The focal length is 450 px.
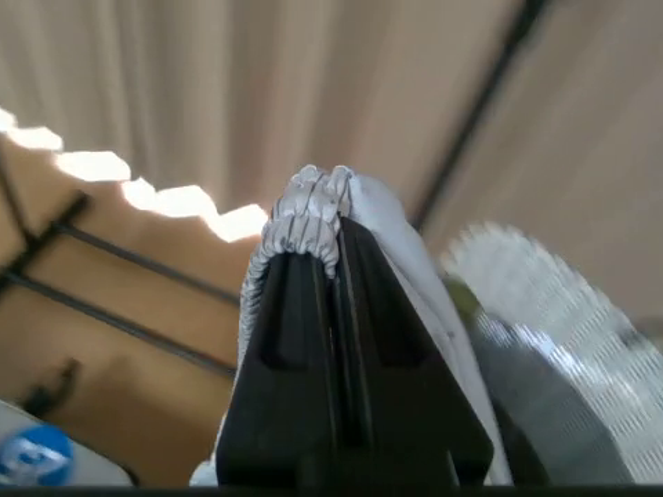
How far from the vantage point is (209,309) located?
2.999 ft

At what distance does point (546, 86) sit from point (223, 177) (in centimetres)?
67.2

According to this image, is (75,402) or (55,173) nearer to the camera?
(75,402)

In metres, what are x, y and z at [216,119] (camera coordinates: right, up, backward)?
(-0.244, 0.270, -0.918)

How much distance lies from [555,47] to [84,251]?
0.950m

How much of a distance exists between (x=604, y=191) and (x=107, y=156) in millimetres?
1069

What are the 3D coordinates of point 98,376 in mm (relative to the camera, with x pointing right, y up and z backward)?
(-436, -239, -793)

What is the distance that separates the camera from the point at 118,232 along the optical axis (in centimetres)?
97.0

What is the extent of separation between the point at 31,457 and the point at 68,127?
0.772m

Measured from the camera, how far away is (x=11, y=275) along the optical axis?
0.852m

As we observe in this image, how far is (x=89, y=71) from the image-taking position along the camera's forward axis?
2.852 feet

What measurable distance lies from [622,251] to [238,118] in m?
0.822

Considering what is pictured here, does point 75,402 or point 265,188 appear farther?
point 265,188

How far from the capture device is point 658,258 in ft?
3.084

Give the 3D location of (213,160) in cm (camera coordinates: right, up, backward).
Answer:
(-27.5, 20.1, -101.0)

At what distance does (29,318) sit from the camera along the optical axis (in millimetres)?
821

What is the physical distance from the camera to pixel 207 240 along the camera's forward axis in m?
1.009

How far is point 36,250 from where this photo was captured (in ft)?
2.946

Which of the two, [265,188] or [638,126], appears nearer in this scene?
[638,126]

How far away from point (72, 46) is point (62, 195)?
13.45 inches

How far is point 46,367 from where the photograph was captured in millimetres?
779
